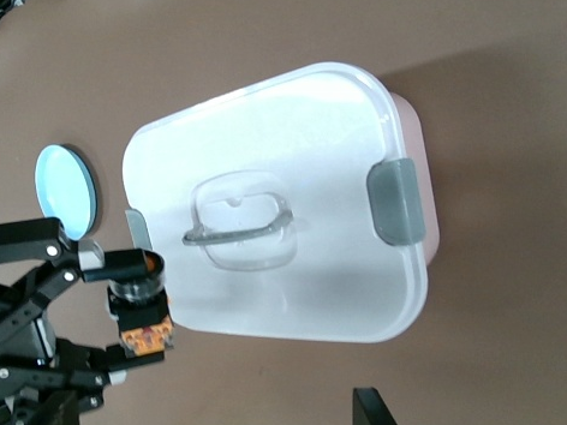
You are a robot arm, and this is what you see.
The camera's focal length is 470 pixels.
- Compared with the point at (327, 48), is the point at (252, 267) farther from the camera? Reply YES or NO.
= NO
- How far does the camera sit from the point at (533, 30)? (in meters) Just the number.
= 0.423
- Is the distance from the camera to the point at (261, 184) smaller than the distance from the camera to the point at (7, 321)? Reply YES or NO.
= NO
